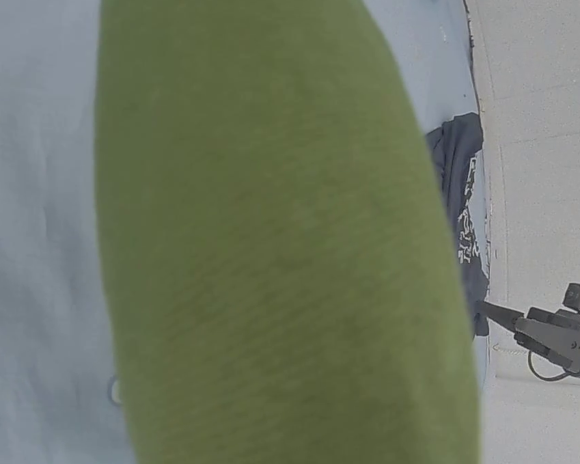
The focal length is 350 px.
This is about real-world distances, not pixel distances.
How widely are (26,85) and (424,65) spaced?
0.619 m

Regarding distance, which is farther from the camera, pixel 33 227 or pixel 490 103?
pixel 490 103

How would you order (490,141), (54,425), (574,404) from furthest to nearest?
1. (490,141)
2. (574,404)
3. (54,425)

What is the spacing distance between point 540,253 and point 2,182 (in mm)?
978

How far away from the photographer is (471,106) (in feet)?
2.603

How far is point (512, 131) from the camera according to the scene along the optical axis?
818 mm

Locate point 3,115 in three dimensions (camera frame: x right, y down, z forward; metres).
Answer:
(-0.153, -0.063, 0.153)

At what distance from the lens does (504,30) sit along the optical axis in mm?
827

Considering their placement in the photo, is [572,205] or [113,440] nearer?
[113,440]

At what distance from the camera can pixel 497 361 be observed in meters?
0.801

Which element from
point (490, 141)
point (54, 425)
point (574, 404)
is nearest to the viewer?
point (54, 425)

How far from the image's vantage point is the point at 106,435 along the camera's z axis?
0.599 feet

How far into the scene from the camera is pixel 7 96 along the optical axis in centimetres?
15.4

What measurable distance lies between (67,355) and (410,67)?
595mm

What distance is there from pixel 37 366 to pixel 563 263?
96.7 centimetres

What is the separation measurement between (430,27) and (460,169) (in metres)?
0.310

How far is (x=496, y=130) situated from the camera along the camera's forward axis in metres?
0.852

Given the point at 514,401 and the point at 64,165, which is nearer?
the point at 64,165

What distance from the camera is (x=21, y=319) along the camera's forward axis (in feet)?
0.514

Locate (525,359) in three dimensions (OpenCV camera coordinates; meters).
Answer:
(0.590, 0.320, 0.756)

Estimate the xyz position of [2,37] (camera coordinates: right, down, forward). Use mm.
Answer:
(-161, -109, 149)

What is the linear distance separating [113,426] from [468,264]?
0.668 metres

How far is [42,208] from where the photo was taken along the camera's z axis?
16.9 cm
